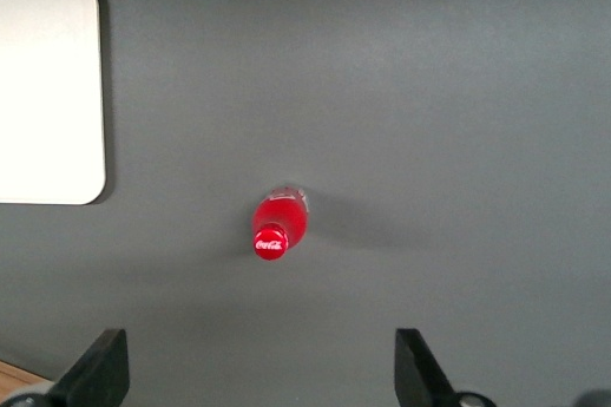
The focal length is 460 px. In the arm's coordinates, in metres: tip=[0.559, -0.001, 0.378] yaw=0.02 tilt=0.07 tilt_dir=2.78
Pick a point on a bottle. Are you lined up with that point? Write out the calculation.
Bottle: at (281, 216)
Where the gripper would land: (299, 199)
Gap right in the image ≈ -0.013 m
Gap up in the image ≈ -0.005 m
Image right, in the arm's axes = (cos(yaw), sin(yaw)) = (cos(0.02), sin(0.02)) = (1.000, 0.020)
Image up, in the arm's axes = (-sin(yaw), cos(yaw)) = (-0.020, 1.000)
Move = gap right × image right + gap up × image up = -0.013 × (1.000, 0.020) + (-0.005) × (-0.020, 1.000) = (-0.013, -0.005) m
New position = tip + move = (0.559, -0.001) + (-0.013, -0.005) = (0.546, -0.006) m
Distance to move = √((-0.013)² + (-0.005)²) = 0.014 m
Lined up (within 0.02 m)? 0.014 < 0.02, so yes
